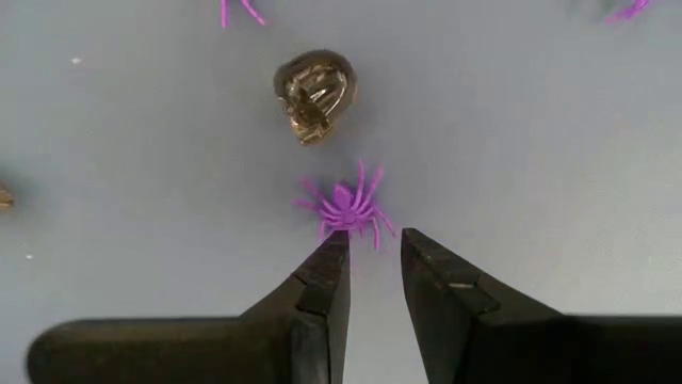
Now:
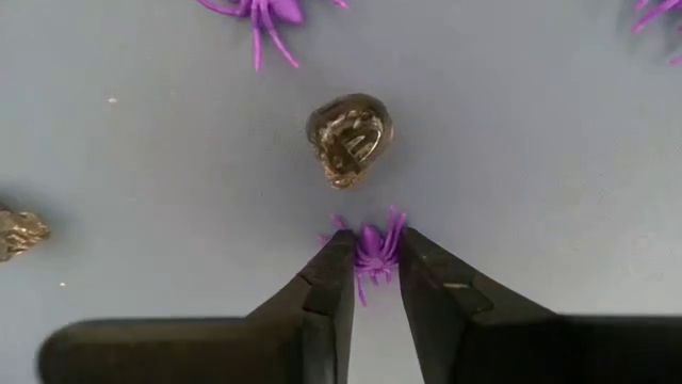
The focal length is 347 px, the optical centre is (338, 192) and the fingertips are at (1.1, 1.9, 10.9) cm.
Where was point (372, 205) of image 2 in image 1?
[340, 159]
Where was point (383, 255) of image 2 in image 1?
[354, 209]
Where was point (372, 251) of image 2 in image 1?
[343, 205]
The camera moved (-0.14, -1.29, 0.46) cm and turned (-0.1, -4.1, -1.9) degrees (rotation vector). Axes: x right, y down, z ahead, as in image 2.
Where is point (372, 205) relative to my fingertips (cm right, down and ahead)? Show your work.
Same point in image 1: (340, 159)
Lens distortion: small
Without the rotation = (340, 159) rotated by (0.1, 4.1, 1.9) degrees = (366, 159)
Parallax in y = 159 - 205 = -46 px
Pixels from centre = 159 - 192 = -33 px
Depth = (focal length · move down - pixels from centre · move ahead) / parallax = (347 · (-1.29) - (-33) · 0.46) / (-46) = (-447.63 - (-15.18)) / (-46) = -432.45 / (-46) = 9.4 cm
Right of the camera = (x - centre x) · depth / focal length = (372 - 338) · 9.4 / 347 = 0.9 cm
Down from the camera = (y - centre y) · depth / focal length = (205 - 192) · 9.4 / 347 = 0.4 cm
From the fingertips = (right, down, depth) - fingertips = (0.9, 0.4, 9.4) - (1.1, 1.9, 10.9) = (-0.2, -1.5, -1.5) cm
Is that point where the fingertips would close? no
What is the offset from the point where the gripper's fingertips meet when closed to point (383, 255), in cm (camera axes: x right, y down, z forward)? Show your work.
Same point in image 1: (354, 209)
Lens distortion: small
Without the rotation = (354, 209) rotated by (0.1, 4.1, 1.9) degrees = (378, 209)
Parallax in y = 209 - 255 = -46 px
Pixels from centre = 209 - 192 = 17 px
Depth = (focal length · move down - pixels from centre · move ahead) / parallax = (347 · (-1.29) - 17 · 0.46) / (-46) = (-447.63 - 7.82) / (-46) = -455.45 / (-46) = 9.9 cm
Right of the camera = (x - centre x) · depth / focal length = (383 - 338) · 9.9 / 347 = 1.3 cm
Down from the camera = (y - centre y) · depth / focal length = (255 - 192) · 9.9 / 347 = 1.8 cm
From the fingertips = (right, down, depth) - fingertips = (1.3, 1.8, 9.9) - (1.1, 1.9, 10.9) = (0.2, -0.1, -1.0) cm
Is that point where the fingertips would close? yes
